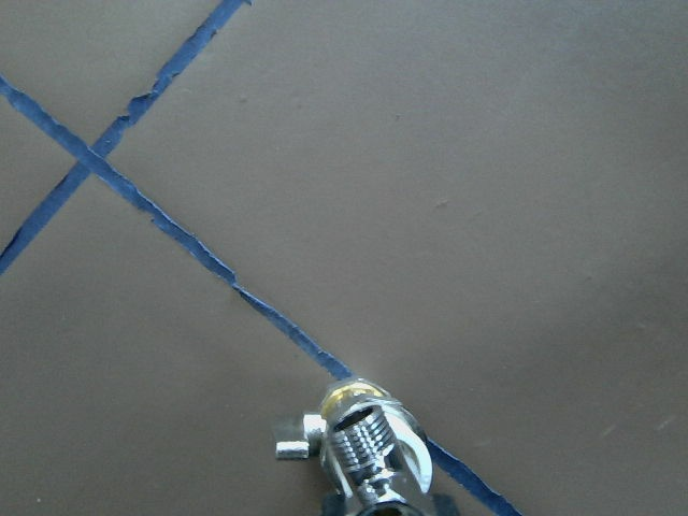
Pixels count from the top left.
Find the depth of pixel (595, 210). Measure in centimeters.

I'd say 28.4 centimeters.

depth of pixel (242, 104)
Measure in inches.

Estimated at 11.0 inches.

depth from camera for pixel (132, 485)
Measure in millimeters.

It's roughly 266 millimeters from the lens.

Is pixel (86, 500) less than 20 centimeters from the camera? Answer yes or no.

no

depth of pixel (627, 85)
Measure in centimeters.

Roughly 28.8 centimeters from the viewpoint.

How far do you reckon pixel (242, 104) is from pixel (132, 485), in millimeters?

Close to 216 millimeters.

